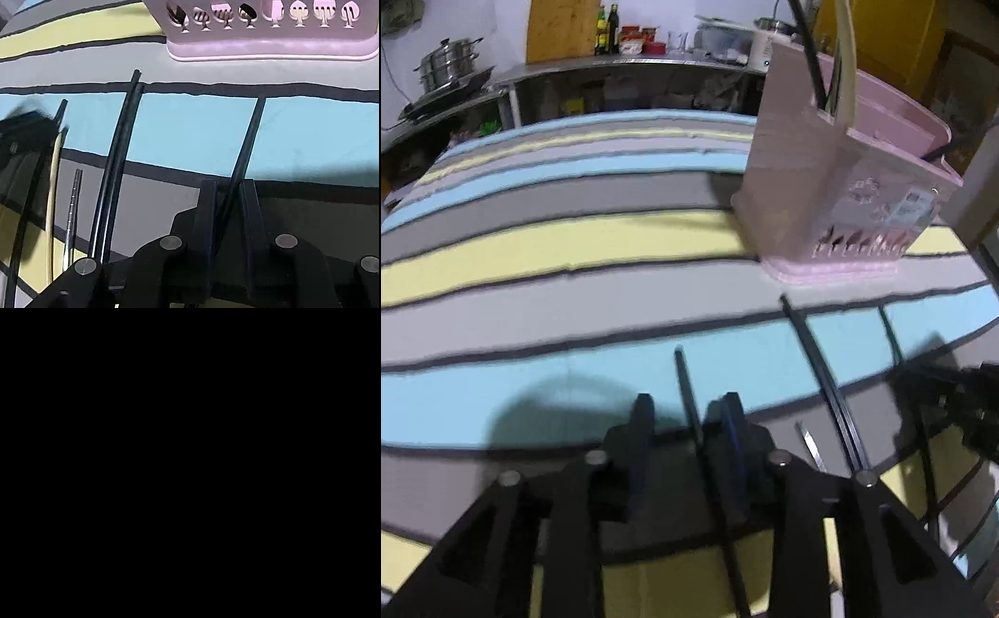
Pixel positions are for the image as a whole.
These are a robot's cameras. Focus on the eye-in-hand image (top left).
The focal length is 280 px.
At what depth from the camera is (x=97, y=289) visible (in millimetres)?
68

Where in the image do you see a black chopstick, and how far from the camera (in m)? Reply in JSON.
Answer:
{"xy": [250, 133], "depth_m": 0.133}

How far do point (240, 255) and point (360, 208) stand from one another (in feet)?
0.183

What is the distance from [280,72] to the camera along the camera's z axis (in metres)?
0.139

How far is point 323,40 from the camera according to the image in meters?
0.131

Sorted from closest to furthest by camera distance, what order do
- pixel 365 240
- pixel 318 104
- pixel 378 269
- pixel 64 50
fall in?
1. pixel 378 269
2. pixel 365 240
3. pixel 318 104
4. pixel 64 50

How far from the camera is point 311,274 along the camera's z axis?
64 mm

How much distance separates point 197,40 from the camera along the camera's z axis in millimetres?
161

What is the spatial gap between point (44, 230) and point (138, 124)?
9.7cm

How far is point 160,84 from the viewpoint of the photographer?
0.546 feet

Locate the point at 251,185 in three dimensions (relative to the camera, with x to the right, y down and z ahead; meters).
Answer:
(0.025, 0.013, 0.113)

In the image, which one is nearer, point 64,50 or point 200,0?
point 200,0

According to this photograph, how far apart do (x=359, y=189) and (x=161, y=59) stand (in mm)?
144

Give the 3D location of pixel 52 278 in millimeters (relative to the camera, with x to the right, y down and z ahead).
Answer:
(-87, 79, 145)

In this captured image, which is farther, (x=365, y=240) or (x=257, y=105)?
(x=257, y=105)

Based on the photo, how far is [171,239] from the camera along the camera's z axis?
8.5 centimetres

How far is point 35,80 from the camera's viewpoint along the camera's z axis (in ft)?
0.771

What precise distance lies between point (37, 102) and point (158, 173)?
150mm
